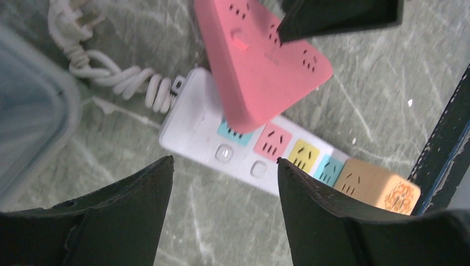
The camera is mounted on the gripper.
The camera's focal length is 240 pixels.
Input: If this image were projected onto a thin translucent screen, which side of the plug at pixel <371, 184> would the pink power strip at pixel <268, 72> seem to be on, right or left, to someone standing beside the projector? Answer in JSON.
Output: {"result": "left"}
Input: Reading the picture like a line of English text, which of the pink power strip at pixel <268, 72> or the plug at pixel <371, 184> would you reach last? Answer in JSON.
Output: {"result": "the plug"}
